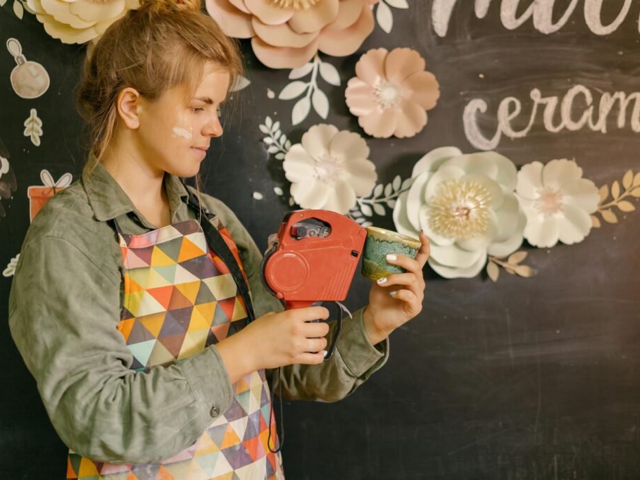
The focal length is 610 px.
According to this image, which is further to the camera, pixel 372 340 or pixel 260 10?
pixel 260 10

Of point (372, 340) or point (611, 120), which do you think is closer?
point (372, 340)

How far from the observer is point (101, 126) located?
3.14ft

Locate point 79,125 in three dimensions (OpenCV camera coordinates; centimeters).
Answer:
(-55, -26, 140)

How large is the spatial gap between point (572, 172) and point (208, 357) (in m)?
1.00

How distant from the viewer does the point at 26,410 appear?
1.43 m

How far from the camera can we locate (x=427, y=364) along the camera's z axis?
148 centimetres

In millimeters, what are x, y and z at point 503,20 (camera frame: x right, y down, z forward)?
(425, -511, 1408)

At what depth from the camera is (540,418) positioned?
4.89ft

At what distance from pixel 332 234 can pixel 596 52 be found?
0.91 metres

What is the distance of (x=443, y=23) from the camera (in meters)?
1.41

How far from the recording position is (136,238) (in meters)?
0.91

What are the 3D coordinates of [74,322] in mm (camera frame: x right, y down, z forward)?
(-310, 105, 782)

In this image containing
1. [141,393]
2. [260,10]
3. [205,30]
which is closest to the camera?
[141,393]

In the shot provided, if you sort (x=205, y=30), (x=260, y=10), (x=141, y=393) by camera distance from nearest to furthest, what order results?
(x=141, y=393)
(x=205, y=30)
(x=260, y=10)

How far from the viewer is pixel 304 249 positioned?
0.90 m

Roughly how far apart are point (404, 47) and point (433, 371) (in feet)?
2.54

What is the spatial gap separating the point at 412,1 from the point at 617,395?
1.07 metres

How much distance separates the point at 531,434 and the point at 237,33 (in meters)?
1.17

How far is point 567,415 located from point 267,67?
3.63ft

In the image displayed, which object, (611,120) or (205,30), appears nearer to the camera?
(205,30)

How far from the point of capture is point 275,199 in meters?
1.44

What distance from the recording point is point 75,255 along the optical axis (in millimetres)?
821
